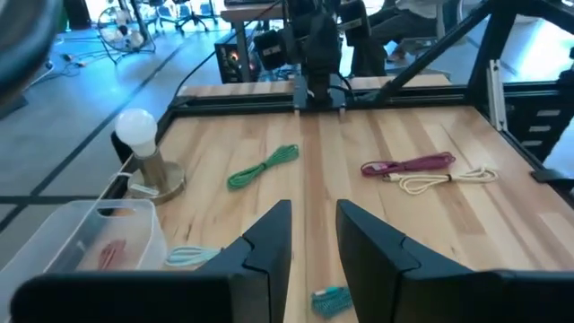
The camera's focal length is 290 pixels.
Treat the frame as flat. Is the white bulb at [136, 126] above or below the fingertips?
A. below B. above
B.
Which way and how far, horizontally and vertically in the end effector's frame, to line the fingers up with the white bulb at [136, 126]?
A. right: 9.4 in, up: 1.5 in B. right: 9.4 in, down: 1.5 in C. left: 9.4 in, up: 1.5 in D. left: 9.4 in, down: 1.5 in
D.
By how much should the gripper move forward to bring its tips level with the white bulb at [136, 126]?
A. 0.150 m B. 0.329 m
B.
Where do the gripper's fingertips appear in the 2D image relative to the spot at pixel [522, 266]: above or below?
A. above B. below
A.
